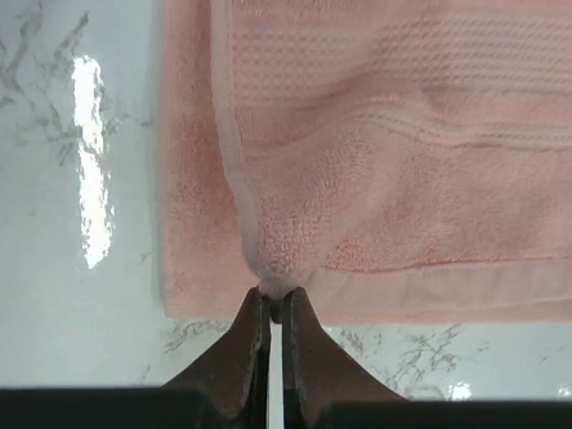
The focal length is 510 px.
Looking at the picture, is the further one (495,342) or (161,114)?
(495,342)

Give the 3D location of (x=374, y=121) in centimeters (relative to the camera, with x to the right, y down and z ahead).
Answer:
(3.2, -3.3, 18.3)

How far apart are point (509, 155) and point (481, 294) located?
2.42 inches

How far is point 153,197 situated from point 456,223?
0.401 feet

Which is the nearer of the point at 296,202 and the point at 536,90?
the point at 296,202

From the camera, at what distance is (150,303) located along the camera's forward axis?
0.689ft

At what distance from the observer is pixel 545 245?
218mm

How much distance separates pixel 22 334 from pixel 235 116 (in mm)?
125

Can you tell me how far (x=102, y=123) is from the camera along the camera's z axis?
18.5 cm

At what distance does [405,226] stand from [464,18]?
0.261 ft

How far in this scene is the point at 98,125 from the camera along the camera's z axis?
18.5 centimetres

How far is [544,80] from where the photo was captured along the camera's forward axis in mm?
200

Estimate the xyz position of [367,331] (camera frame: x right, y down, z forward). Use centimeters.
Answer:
(3.8, 5.5, 23.3)

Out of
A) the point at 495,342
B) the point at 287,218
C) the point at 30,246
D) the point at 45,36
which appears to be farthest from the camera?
the point at 495,342

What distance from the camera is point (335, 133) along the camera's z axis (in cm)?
18.0

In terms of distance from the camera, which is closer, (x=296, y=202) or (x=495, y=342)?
(x=296, y=202)

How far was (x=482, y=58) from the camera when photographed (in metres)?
0.192

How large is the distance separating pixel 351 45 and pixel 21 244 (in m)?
0.145

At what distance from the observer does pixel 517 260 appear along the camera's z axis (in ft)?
0.714

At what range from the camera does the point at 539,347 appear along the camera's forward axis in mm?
255

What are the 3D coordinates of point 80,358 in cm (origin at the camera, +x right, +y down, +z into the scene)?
(-8.8, 6.2, 21.2)

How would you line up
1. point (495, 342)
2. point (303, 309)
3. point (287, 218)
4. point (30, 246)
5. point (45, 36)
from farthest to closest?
point (495, 342) → point (30, 246) → point (45, 36) → point (287, 218) → point (303, 309)

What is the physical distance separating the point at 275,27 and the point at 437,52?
0.060 metres
